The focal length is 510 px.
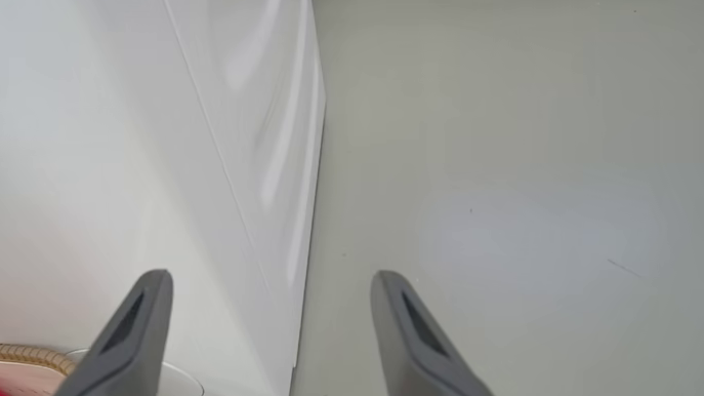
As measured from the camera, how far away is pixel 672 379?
40.9cm

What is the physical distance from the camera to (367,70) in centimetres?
75.1

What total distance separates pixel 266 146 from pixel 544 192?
1.059ft

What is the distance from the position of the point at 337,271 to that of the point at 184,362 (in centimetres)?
21.0

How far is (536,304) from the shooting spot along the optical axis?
1.522 ft

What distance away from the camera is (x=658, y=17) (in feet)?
2.475

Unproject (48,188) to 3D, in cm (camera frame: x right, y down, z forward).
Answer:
(-13.8, -0.5, 21.1)

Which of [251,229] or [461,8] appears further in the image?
[461,8]

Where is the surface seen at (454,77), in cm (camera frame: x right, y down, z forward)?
(13.0, -15.6, 71.6)

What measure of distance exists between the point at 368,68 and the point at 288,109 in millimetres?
344

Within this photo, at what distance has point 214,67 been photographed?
261 mm

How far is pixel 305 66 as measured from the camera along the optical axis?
0.531 m

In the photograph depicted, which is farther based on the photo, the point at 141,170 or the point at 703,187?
the point at 703,187

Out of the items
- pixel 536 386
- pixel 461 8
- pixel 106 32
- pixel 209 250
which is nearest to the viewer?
pixel 106 32

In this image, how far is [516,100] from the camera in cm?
67.0

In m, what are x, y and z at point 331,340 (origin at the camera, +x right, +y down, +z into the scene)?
(-0.018, 0.130, 0.452)

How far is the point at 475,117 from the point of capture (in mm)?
653

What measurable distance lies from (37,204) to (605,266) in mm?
461

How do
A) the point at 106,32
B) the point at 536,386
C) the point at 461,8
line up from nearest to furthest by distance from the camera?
the point at 106,32, the point at 536,386, the point at 461,8

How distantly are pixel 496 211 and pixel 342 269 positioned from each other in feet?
0.548

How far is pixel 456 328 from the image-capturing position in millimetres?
452

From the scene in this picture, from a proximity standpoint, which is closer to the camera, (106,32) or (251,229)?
(106,32)

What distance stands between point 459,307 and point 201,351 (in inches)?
9.72
